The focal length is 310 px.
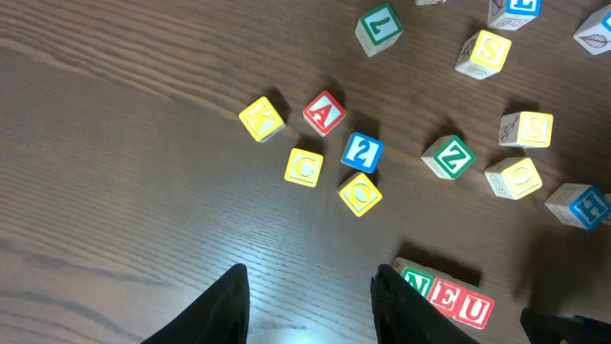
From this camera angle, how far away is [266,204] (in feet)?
1.025

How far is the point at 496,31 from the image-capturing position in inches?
11.95

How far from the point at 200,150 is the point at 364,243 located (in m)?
0.189

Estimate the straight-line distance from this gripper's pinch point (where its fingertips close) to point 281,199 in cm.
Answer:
21.9

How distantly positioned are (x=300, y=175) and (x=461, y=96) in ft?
0.588

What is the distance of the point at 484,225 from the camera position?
0.311m

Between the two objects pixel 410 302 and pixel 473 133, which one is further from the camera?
pixel 473 133

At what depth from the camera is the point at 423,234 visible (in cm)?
31.2

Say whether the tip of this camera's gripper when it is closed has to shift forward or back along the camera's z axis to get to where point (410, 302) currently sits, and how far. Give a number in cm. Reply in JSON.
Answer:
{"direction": "back", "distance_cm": 2.7}

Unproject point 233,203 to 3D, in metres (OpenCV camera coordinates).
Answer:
(-0.075, 0.031, 0.313)

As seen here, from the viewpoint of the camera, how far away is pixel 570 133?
0.307 m

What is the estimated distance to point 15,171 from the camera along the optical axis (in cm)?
31.3

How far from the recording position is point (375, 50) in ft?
0.953

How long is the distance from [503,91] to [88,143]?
0.420 metres

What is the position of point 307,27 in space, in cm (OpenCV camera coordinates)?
(0.0, -14.3, 30.5)

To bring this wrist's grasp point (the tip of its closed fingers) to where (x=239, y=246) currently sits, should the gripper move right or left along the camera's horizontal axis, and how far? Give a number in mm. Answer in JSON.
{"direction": "left", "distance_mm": 68}

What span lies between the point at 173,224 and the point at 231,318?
0.874ft

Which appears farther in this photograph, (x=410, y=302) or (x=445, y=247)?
(x=445, y=247)

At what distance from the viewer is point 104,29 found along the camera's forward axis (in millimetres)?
306

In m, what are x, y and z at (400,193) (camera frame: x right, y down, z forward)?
(0.093, 0.021, 0.311)

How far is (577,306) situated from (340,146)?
29.2cm

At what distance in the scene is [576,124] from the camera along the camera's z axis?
30.6cm

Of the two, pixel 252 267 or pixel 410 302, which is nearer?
pixel 410 302

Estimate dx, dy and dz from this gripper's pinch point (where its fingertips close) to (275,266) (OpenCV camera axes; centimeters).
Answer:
(-3.2, 6.2, 22.0)

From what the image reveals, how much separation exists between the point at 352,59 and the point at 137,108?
0.220m
